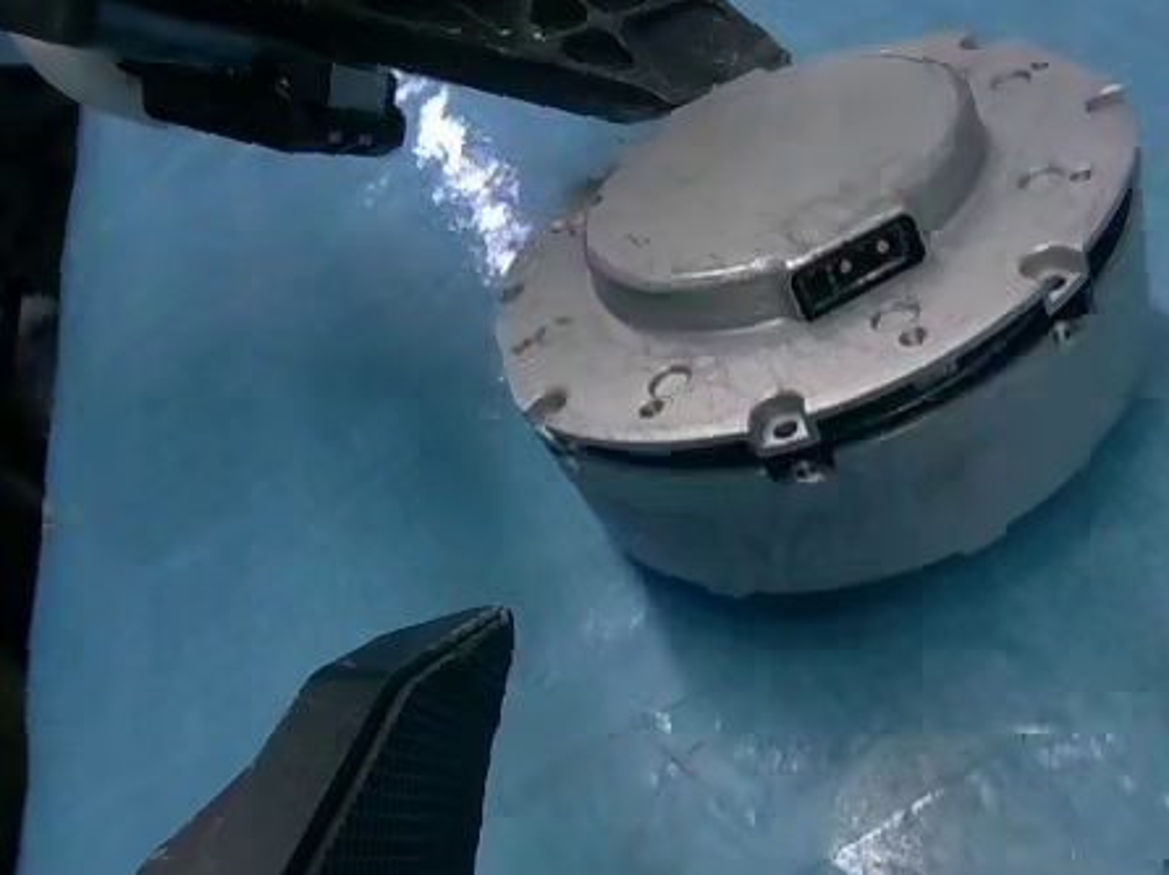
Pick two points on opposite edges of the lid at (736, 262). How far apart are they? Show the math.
Actual span ~ 8.2 cm
Edge pixels: (501, 341), (1135, 130)
Apparent span = sqrt((1135 - 501)**2 + (341 - 130)**2) = 668 px
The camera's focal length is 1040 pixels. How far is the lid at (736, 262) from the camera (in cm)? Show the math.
Distance = focal length * actual span / apparent span = 1040 * 8.2 / 668 = 12.8 cm
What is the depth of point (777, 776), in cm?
12.8
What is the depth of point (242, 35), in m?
0.14
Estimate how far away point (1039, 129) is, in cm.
12.5
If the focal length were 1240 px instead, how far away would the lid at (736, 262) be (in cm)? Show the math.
Distance = focal length * actual span / apparent span = 1240 * 8.2 / 668 = 15.2 cm
